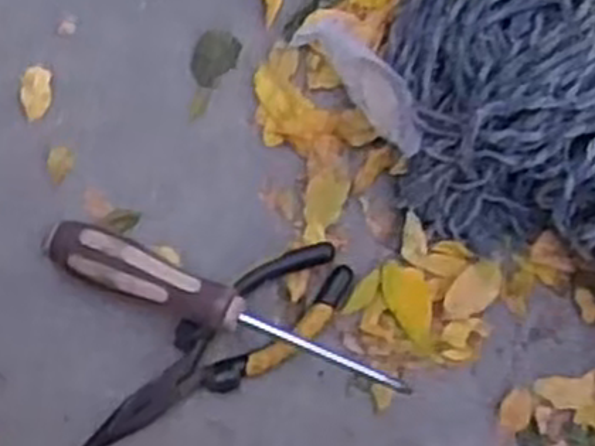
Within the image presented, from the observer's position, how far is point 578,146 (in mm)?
552

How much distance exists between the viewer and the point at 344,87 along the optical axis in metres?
0.619

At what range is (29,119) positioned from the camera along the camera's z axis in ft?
2.050

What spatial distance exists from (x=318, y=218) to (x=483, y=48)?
0.426 feet

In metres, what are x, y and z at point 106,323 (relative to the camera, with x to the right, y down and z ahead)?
(-0.107, 0.056, 0.607)

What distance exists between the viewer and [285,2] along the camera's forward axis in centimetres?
64.1

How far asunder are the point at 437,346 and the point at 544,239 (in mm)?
84

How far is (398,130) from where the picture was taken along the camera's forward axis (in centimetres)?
61.1

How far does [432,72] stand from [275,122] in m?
0.093

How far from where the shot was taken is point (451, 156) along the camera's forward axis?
58.5 centimetres

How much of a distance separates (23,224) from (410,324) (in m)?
0.226

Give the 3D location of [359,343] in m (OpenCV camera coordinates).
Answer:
(0.034, 0.067, 0.615)

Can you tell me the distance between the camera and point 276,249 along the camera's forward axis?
61.7 cm

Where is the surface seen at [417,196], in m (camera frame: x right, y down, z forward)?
(0.065, -0.015, 0.602)

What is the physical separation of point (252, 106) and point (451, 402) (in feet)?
0.658

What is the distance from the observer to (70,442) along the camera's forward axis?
0.600 meters

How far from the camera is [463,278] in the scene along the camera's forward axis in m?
0.615

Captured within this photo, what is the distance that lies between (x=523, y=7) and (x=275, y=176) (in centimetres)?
16.3
